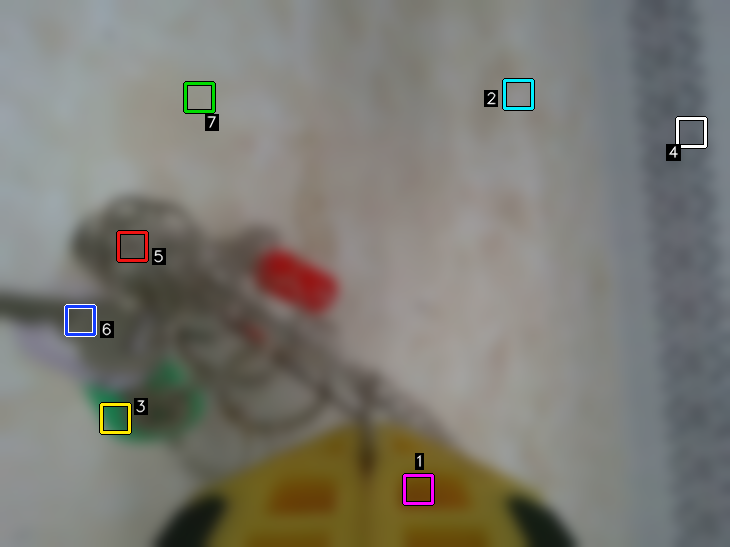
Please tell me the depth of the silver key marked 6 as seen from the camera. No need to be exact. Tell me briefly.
It's roughly 0.17 meters from the lens.
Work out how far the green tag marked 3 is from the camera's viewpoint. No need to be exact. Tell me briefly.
Roughly 0.18 meters.
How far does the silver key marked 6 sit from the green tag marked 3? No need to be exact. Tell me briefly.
Just about 0.04 meters.
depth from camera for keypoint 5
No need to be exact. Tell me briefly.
Maybe 0.18 meters.
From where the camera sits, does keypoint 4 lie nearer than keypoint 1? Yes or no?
no
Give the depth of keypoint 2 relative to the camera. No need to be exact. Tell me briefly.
Maybe 0.42 meters.
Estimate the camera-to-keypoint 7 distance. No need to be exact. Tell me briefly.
It's about 0.21 meters away.
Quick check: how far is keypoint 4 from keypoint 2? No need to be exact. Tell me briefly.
I'd say 0.24 meters.
